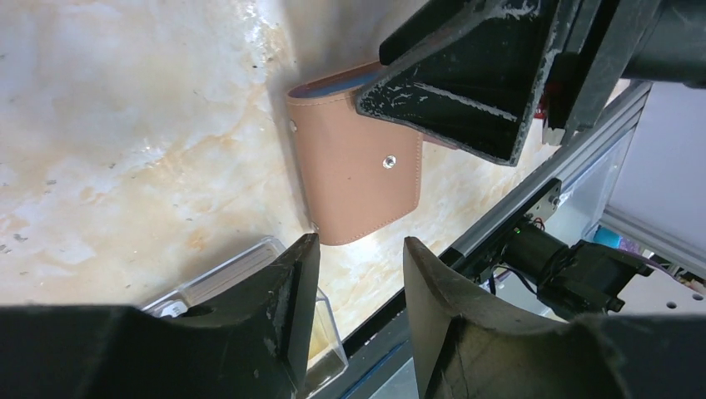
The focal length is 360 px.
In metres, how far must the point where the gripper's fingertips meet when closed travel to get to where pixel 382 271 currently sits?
0.20

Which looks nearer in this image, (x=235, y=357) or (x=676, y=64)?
(x=235, y=357)

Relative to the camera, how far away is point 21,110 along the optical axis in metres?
0.13

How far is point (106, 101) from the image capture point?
0.14 meters

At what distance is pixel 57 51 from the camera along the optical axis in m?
0.13

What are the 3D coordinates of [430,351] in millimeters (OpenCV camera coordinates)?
(17, 36, 86)

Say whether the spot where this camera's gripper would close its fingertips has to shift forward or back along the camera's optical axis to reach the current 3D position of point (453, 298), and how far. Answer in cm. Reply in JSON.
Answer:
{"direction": "back", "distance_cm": 6.6}

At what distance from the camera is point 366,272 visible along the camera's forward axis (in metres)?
0.32

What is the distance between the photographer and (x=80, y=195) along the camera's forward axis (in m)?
0.15

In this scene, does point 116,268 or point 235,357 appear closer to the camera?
point 235,357

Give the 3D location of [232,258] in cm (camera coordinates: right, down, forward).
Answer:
(-7.8, 3.7, 22.3)

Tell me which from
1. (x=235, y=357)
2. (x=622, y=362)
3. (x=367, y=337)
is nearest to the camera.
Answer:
(x=622, y=362)

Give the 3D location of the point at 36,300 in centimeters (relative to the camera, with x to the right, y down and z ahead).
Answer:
(-15.1, 4.7, 16.6)

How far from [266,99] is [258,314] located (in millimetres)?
140

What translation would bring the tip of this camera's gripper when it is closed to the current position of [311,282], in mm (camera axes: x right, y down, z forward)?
(-16, 9, -28)

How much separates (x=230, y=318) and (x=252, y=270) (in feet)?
0.52

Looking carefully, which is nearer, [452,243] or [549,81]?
[549,81]

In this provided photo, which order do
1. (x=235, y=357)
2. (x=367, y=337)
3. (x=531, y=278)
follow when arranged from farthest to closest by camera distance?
(x=531, y=278), (x=367, y=337), (x=235, y=357)

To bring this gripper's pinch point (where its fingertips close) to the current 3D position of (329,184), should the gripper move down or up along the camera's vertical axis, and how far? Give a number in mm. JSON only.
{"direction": "up", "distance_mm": 28}

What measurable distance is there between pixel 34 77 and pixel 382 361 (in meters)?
0.41

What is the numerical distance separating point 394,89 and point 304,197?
100 millimetres

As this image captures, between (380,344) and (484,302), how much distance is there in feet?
1.18

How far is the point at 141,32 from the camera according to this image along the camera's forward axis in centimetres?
14.0

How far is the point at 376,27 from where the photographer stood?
20.2 centimetres

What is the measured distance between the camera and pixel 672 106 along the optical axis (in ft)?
1.70

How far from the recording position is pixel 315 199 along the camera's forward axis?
0.22m

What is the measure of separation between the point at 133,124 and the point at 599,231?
850mm
